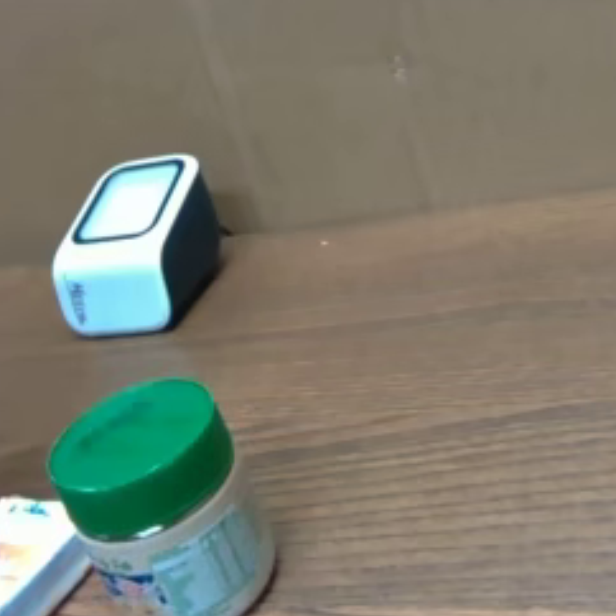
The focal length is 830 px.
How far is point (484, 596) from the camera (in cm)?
31.3
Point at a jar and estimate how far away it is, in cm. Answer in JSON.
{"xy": [148, 477], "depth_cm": 29.1}
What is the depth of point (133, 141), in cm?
69.4
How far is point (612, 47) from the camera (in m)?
0.57
